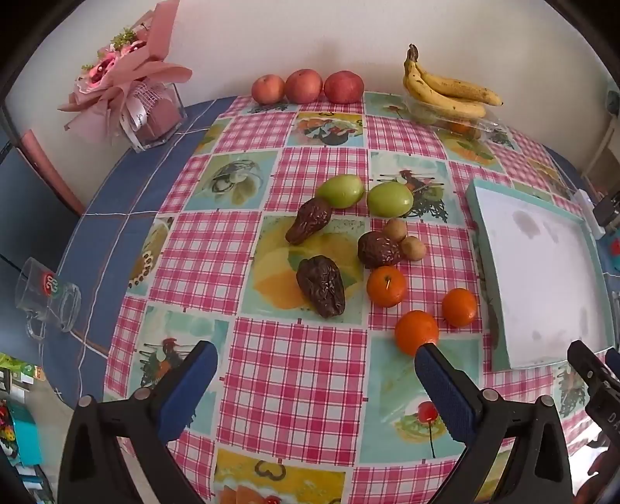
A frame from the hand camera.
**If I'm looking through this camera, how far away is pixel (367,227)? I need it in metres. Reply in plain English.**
Along the camera's viewing axis, pixel (367,227) is 0.244 metres out.

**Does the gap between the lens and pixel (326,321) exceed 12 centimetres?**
Yep.

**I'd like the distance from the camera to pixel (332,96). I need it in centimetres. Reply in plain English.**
The estimated depth of pixel (332,96) from the camera is 35.3 centimetres.

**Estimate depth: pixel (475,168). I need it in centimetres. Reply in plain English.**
In this image, the depth of pixel (475,168) is roughly 27.1 centimetres.

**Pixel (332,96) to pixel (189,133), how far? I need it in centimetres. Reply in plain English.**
The straight-line distance between pixel (332,96) and pixel (189,133) is 29.0 centimetres.

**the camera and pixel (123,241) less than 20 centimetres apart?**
Nope.

